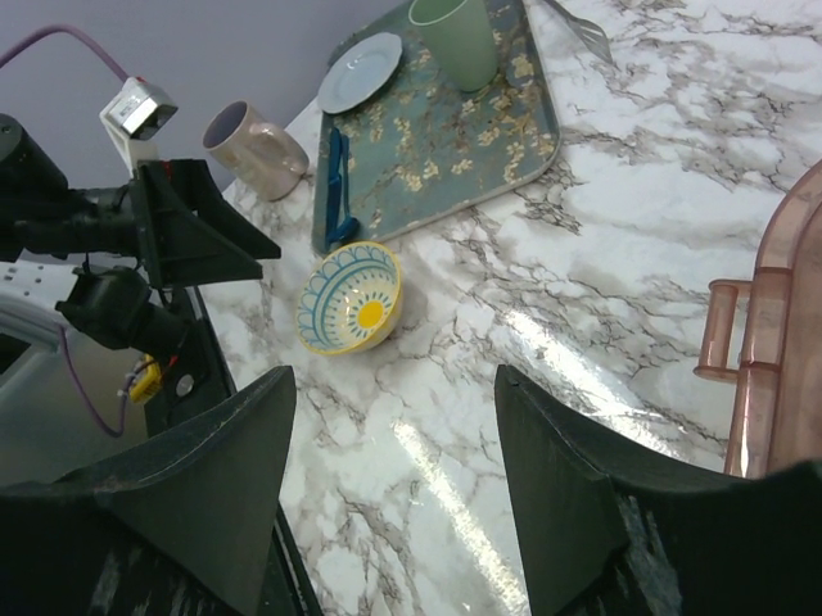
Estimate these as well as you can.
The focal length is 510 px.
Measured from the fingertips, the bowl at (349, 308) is 39.2 centimetres away.
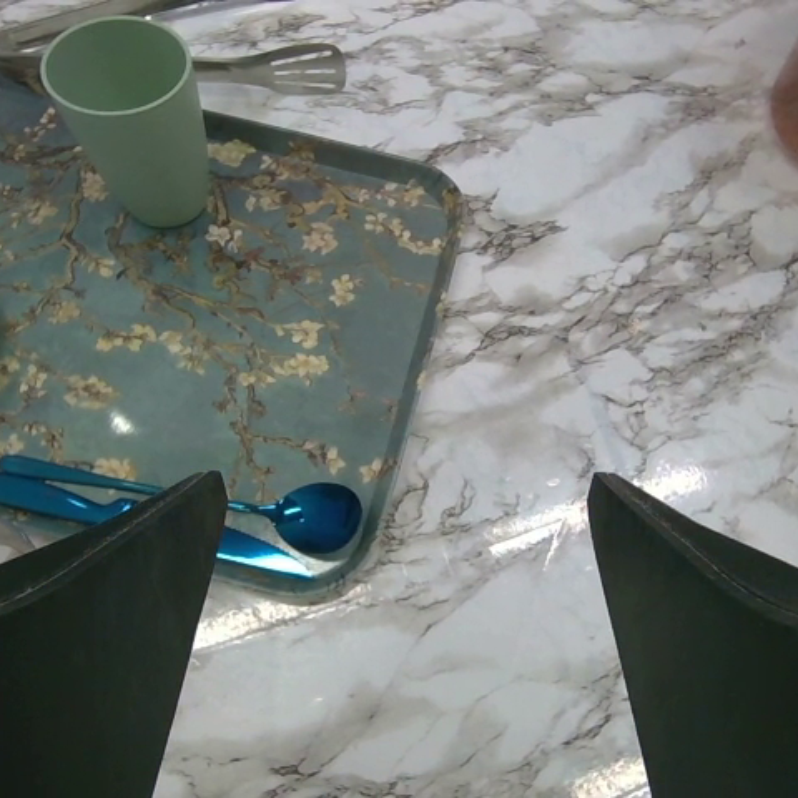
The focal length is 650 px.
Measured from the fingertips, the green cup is 36.5 centimetres away.
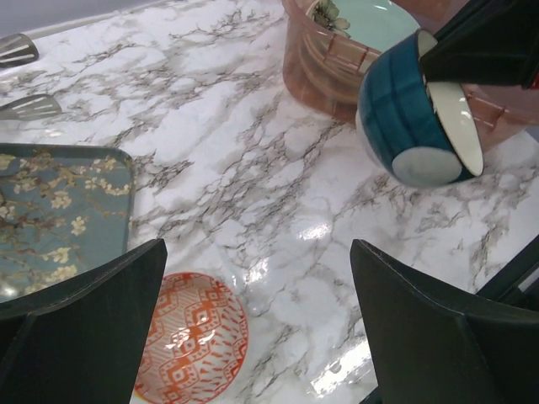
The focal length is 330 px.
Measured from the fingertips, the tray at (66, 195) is 37.8 centimetres away.
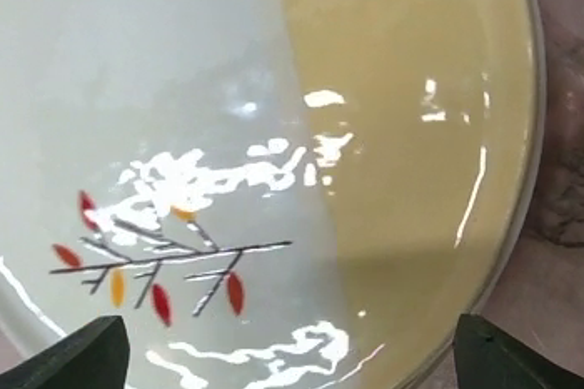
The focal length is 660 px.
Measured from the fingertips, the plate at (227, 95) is 7.8 centimetres away.
